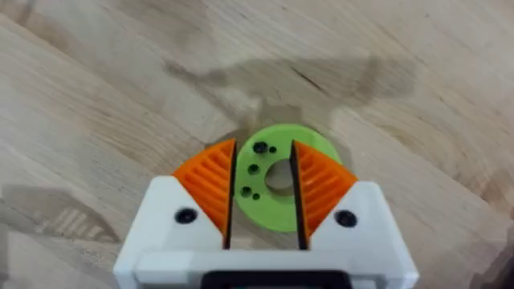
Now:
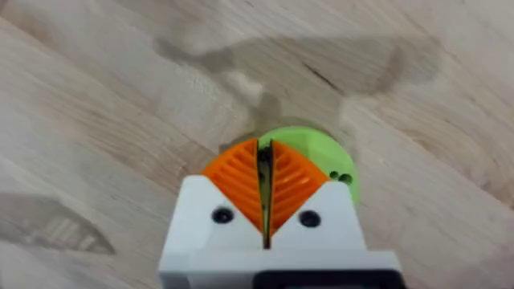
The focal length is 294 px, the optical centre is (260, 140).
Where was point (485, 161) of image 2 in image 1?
[455, 155]
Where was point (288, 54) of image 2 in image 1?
[278, 60]
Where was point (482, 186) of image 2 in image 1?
[454, 177]
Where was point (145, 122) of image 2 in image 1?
[151, 120]
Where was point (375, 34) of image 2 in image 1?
[354, 42]
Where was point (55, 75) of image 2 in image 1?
[70, 78]
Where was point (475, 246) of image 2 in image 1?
[450, 232]
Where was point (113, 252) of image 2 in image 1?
[117, 240]
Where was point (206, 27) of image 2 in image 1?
[206, 36]
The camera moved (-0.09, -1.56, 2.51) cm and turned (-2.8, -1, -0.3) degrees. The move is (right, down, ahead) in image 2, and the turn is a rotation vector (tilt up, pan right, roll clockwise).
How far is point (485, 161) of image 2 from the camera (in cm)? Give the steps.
In image 1: (455, 155)
Lens distortion: small
Without the rotation = (455, 155) rotated by (2.8, 1, 0.3) degrees = (462, 142)
Parallax in x = 462 - 485 = -23 px
Pixels from centre = 462 - 260 = 202 px
Depth = (focal length * move right - pixels from centre * move ahead) / parallax = (294 * (-0.09) - 202 * 2.51) / (-23) = (-26.46 - 507.02) / (-23) = -533.48 / (-23) = 23.2 cm
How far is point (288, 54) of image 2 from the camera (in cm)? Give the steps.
In image 1: (278, 60)
Lens distortion: small
Without the rotation = (278, 60) rotated by (2.8, 1, 0.3) degrees = (284, 44)
Parallax in y = 44 - 54 = -10 px
Pixels from centre = 44 - 140 = -96 px
Depth = (focal length * move down - pixels from centre * move ahead) / parallax = (294 * (-1.56) - (-96) * 2.51) / (-10) = (-458.64 - (-240.96)) / (-10) = -217.68 / (-10) = 21.8 cm
